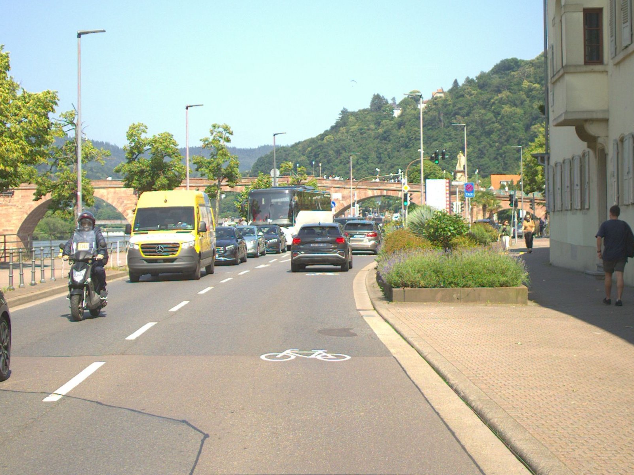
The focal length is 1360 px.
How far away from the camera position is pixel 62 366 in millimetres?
13956

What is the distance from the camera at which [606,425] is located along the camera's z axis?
9.90 meters

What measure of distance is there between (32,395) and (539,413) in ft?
14.0

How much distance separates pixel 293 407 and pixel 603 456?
309cm

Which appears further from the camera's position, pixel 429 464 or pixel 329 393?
pixel 329 393

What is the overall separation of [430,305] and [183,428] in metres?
14.4

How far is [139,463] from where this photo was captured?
8.42m

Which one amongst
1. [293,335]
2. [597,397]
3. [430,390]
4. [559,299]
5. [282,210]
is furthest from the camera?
[282,210]

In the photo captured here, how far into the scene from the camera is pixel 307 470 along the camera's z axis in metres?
8.38

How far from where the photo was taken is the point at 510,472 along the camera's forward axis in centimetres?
840

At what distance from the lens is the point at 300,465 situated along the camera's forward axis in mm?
8469

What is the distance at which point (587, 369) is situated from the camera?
13.7 meters

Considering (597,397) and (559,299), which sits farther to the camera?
(559,299)

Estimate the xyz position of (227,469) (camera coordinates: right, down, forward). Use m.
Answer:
(-0.55, 1.41, 8.31)

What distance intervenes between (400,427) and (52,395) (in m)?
3.19

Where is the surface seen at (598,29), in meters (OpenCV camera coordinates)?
(6.51, -4.78, 31.41)

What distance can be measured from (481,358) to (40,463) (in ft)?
23.6

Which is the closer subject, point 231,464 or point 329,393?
point 231,464

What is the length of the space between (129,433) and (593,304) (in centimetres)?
1600

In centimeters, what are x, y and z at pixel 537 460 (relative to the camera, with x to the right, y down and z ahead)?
(137, 138, 844)

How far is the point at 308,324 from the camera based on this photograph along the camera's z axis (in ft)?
66.1

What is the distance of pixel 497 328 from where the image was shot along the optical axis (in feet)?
61.7

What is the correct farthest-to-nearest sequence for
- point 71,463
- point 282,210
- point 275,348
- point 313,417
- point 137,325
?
point 282,210
point 137,325
point 275,348
point 313,417
point 71,463
